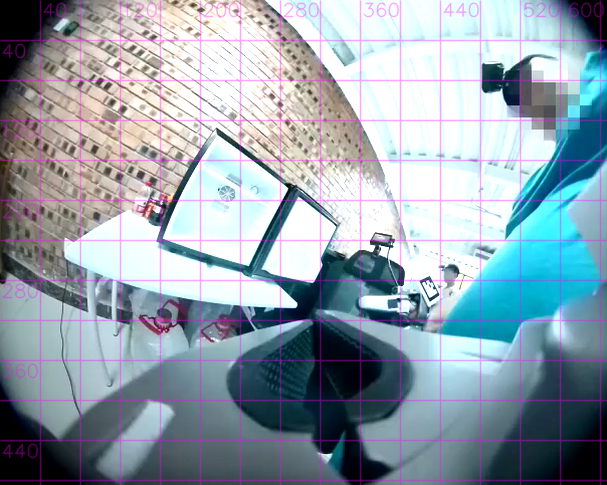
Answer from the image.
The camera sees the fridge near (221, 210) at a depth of 0.71 m.
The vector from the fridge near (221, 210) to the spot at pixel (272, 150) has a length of 0.53 m.
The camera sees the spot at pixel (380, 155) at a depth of 1.76 m.
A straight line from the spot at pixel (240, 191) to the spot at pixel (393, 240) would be 0.86 m long.
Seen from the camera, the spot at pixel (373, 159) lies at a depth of 1.67 m.
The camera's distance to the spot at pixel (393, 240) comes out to 0.76 m.
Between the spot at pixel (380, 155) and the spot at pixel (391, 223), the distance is 1.42 m.
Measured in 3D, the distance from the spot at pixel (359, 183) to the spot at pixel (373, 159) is 0.44 m.
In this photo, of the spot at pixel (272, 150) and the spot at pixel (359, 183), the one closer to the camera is the spot at pixel (272, 150).
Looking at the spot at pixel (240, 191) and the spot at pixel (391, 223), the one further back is the spot at pixel (391, 223).
